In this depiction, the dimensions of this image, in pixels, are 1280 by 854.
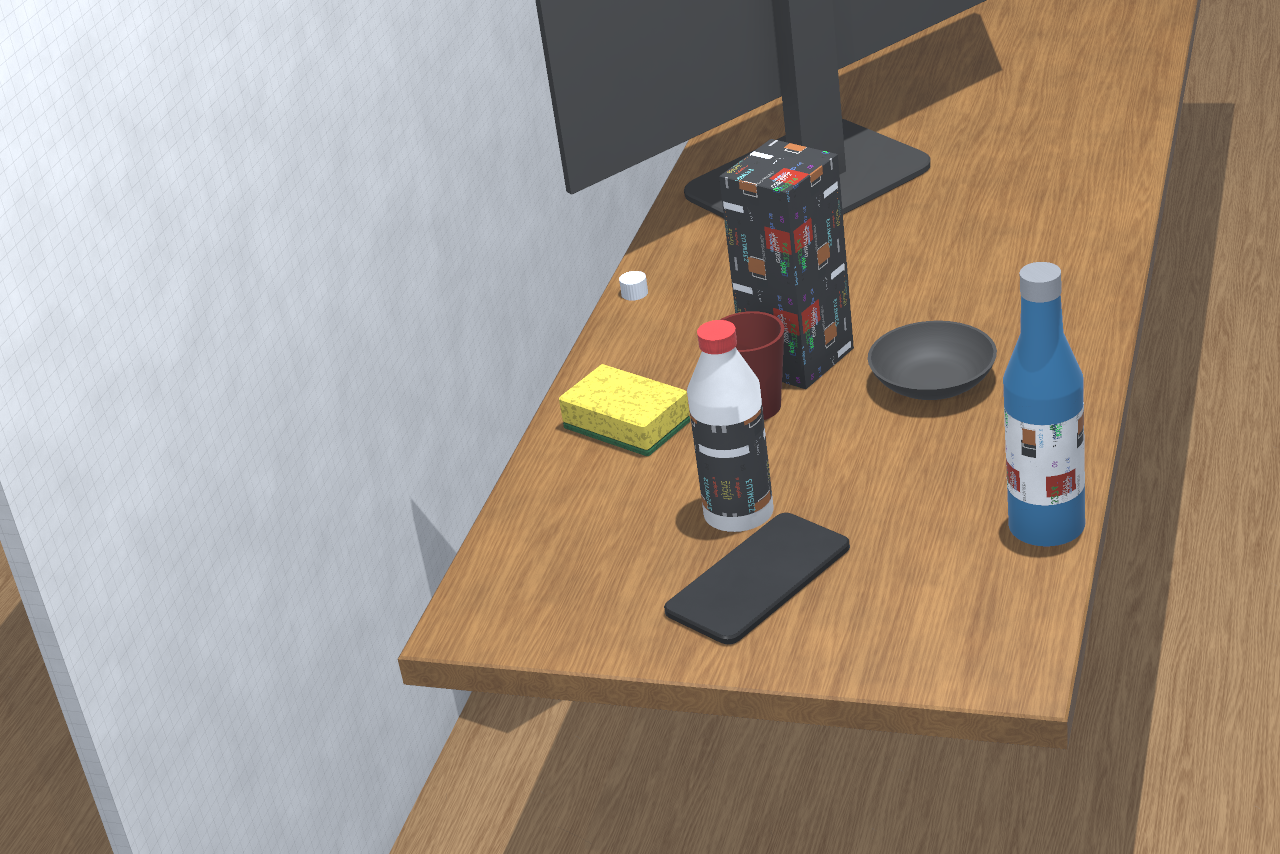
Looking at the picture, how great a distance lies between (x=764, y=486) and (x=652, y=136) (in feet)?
1.575

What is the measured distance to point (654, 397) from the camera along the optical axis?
1877 mm

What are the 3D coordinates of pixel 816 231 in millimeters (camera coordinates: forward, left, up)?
(1860, -152, 169)

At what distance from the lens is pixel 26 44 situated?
5.496ft

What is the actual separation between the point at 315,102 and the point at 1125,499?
1232 millimetres

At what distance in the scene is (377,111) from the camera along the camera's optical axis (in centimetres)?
229.9

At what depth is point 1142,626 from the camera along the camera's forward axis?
8.523ft

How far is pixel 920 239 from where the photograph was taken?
211.4cm

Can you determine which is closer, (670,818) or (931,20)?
(931,20)

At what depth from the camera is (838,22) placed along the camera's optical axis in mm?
2180

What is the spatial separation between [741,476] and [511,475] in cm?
23.6

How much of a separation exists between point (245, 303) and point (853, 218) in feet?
1.995

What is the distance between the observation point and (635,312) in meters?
2.067

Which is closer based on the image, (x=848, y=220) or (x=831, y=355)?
(x=831, y=355)

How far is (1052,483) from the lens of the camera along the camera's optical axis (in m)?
1.656

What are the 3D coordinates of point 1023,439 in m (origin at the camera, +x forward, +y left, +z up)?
(1.641, -0.292, -0.010)

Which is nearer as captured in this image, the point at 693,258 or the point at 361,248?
the point at 693,258
